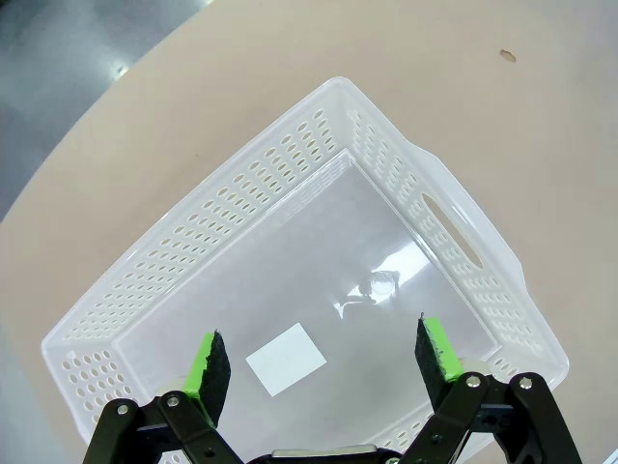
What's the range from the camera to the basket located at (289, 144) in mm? 208
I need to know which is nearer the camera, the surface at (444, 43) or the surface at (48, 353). surface at (48, 353)
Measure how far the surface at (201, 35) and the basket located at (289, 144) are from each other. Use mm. 182
